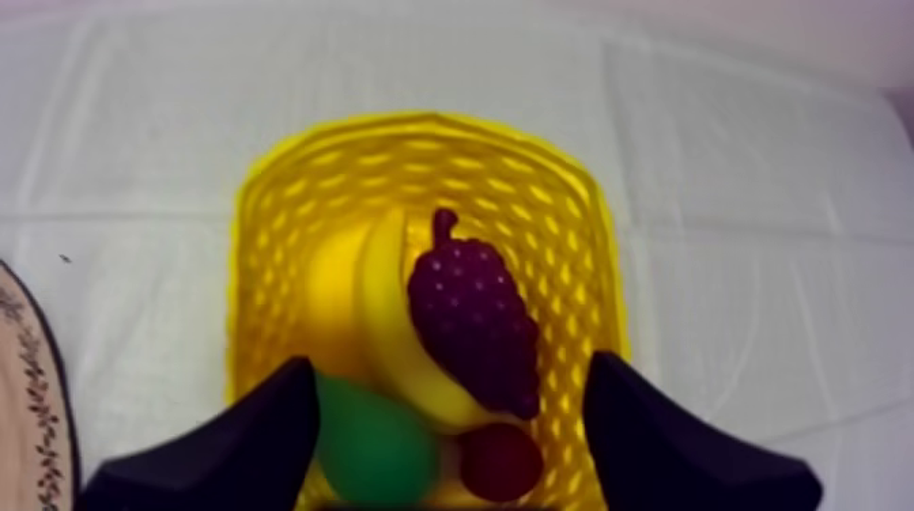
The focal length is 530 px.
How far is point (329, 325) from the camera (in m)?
0.309
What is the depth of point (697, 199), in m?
0.394
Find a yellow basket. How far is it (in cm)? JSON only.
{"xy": [408, 131], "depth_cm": 25.6}
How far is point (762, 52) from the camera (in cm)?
47.2
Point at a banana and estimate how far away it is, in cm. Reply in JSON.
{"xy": [388, 306], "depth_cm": 28.4}
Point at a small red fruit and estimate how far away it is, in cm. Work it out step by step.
Position in the image: (501, 460)
Endpoints: (460, 466), (542, 459)
Apparent size = sqrt((542 - 460)**2 + (466 - 459)**2) = 82 px
True size ~ 4.4 cm
Depth = focal length * true size / apparent size = 530 * 4.4 / 82 = 28.4 cm
